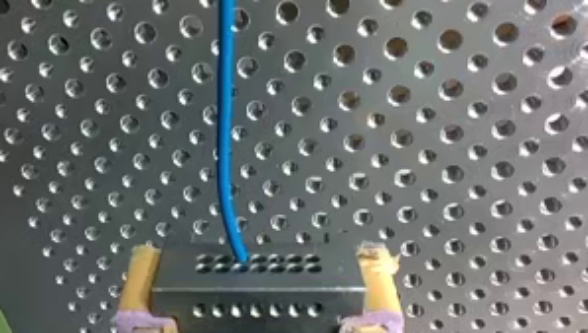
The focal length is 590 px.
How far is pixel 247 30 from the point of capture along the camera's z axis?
24.0 cm

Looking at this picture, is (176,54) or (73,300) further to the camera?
(73,300)

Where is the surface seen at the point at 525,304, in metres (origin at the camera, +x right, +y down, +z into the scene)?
(0.113, 0.068, 0.299)

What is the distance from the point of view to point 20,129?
275 millimetres

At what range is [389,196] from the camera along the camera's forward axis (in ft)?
0.907

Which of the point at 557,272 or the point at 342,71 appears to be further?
the point at 557,272

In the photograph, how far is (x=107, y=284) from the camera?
1.056 ft

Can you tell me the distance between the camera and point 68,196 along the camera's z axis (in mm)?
293

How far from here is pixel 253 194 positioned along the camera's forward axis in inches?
11.09

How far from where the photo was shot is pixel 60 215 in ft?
0.984

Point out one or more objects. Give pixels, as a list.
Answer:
- blue cable (225, 85)
- dark perforated connector (257, 286)

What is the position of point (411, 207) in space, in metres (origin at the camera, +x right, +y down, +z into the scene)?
(0.054, 0.019, 0.278)

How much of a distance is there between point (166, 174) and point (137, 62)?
0.058 m

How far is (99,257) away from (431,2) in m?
0.208

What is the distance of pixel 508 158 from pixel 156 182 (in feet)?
0.521

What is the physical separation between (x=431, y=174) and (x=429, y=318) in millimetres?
87

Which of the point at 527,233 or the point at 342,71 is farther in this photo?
the point at 527,233

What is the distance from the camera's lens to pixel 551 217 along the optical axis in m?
0.272
